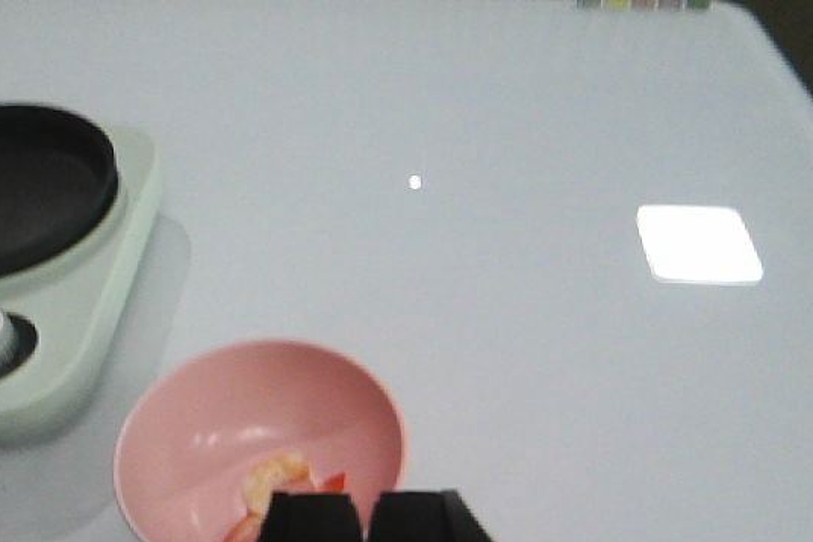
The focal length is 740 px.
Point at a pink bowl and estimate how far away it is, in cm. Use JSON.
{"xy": [242, 404], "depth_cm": 39.9}
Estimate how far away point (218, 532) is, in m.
0.369
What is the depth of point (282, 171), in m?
0.586
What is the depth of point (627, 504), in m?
0.395
